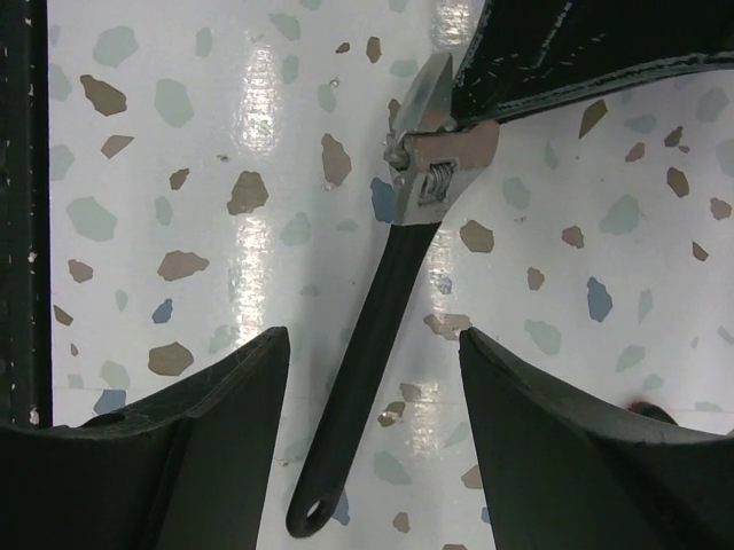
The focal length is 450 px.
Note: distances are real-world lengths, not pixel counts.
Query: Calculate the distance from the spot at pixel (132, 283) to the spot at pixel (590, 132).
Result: 8.0 inches.
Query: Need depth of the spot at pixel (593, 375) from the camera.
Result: 7.8 inches.
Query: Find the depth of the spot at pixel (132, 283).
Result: 7.4 inches.
